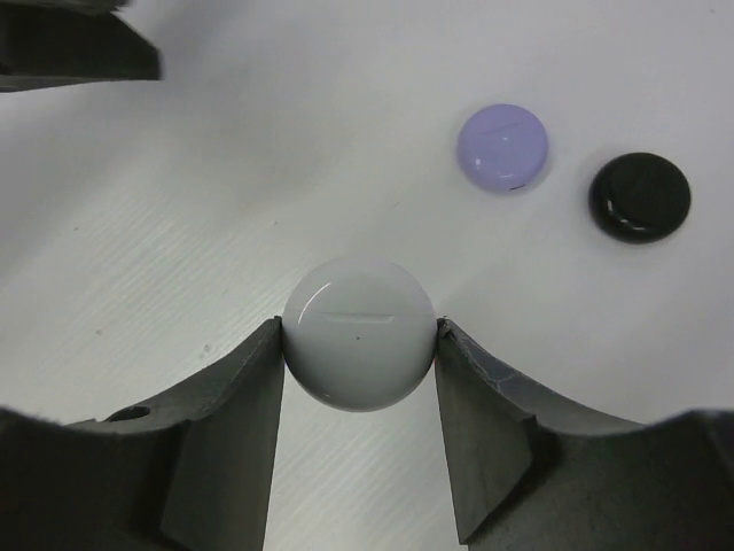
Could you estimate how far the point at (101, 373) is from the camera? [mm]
254mm.

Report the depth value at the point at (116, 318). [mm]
The point at (116, 318) sits about 260mm away.

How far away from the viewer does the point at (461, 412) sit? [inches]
I'd say 4.3in.

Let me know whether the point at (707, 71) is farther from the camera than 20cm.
yes

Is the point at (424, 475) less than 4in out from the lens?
no

